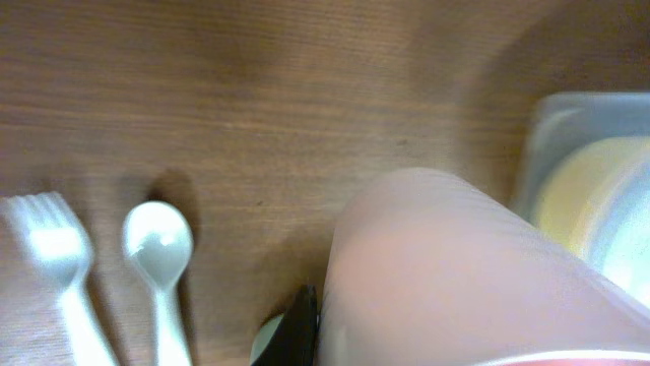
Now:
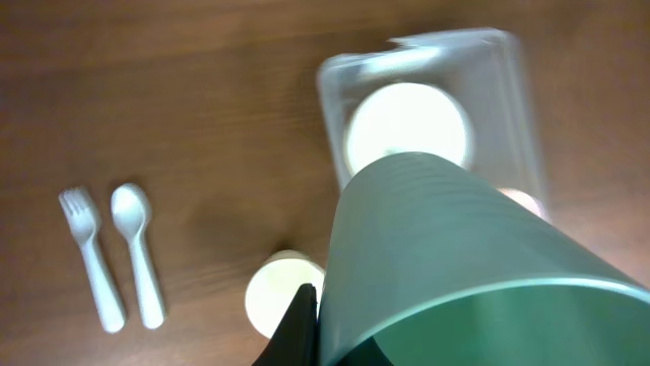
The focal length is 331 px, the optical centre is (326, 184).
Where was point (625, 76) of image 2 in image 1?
out of view
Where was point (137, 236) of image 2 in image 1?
[168, 288]
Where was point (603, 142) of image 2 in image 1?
out of view
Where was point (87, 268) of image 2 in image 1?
[66, 329]
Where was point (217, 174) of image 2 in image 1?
[331, 198]
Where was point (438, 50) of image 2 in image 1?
out of view
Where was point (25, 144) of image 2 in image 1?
out of view
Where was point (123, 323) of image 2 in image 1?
out of view
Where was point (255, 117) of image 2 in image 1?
[425, 108]
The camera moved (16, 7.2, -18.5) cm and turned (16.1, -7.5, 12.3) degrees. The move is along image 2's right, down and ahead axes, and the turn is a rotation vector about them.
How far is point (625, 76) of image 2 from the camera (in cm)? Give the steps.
In image 1: out of view, so can't triangulate
Depth by eye ~ 43.2 cm
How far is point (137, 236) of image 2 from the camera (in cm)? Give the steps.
In image 1: (168, 288)
Lens distortion: small
Without the rotation = (168, 288) rotated by (-16.1, 7.5, -12.3) degrees = (237, 426)
Shift in y = 426 - 236 = 190 px
Pixels from centre = 426 - 184 = 242 px
Depth = (focal length * move down - pixels from centre * move ahead) / shift = (331 * 7.2 - 242 * (-18.5)) / 190 = (2383.2 - (-4477)) / 190 = 6860.2 / 190 = 36.1 cm
